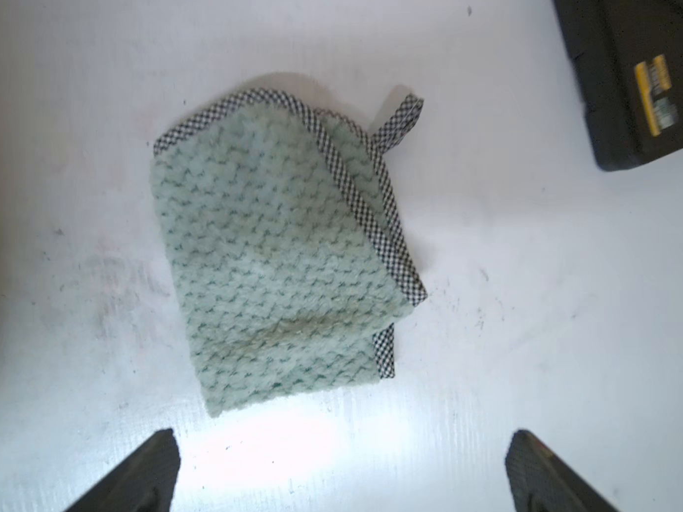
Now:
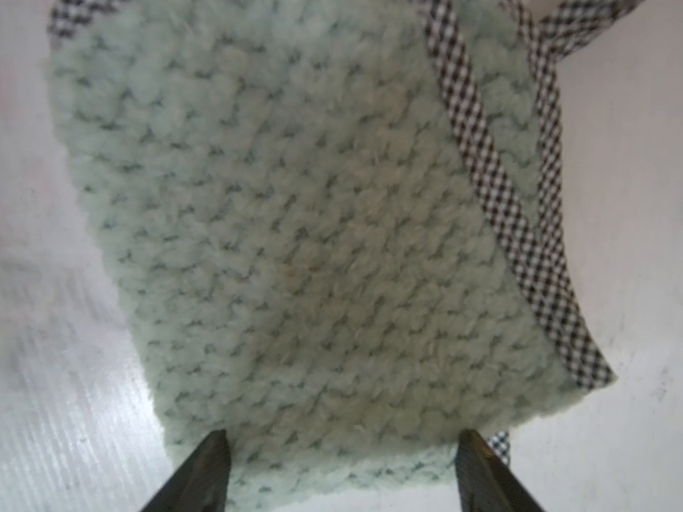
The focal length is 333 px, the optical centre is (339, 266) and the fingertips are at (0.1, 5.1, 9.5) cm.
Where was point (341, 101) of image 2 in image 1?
[282, 171]
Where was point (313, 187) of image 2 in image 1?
[271, 209]
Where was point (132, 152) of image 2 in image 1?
[187, 196]
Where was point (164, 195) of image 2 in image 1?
[200, 215]
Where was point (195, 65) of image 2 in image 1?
[219, 158]
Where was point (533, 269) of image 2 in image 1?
[382, 246]
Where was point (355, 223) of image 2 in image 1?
[291, 225]
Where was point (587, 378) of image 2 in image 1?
[411, 295]
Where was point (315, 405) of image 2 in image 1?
[275, 327]
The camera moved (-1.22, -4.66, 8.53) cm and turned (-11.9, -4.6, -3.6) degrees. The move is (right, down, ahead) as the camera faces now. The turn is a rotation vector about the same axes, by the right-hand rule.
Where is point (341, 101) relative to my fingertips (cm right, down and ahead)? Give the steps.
Same point in image 1: (282, 171)
Lens distortion: small
Without the rotation = (282, 171) rotated by (11.9, 4.6, 3.6) degrees = (314, 89)
Parallax in x = 314 - 341 = -27 px
Pixels from centre = 314 - 339 = -25 px
Depth = (focal length * move right - pixels from centre * move ahead) / parallax = (333 * (-1.22) - (-25) * 8.53) / (-27) = (-406.26 - (-213.25)) / (-27) = -193.01 / (-27) = 7.1 cm
Right of the camera ≈ 0.0 cm
Down from the camera ≈ -3.3 cm
Offset = (right, down, depth) - fingertips = (0.0, -3.3, 7.1) - (0.1, 5.1, 9.5) = (-0.1, -8.4, -2.4) cm
Between the fingers? no
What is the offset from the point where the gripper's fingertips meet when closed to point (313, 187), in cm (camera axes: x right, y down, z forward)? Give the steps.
Same point in image 1: (271, 209)
Lens distortion: small, but non-square pixels can throw off triangulation
Depth by eye ≈ 8.5 cm
Right of the camera = (x - centre x) * depth / focal length = (313 - 339) * 8.5 / 333 = -0.7 cm
Down from the camera = (y - centre y) * depth / focal length = (187 - 266) * 8.5 / 333 = -2.0 cm
Offset = (right, down, depth) - fingertips = (-0.7, -2.0, 8.5) - (0.1, 5.1, 9.5) = (-0.8, -7.1, -1.0) cm
Between the fingers? no
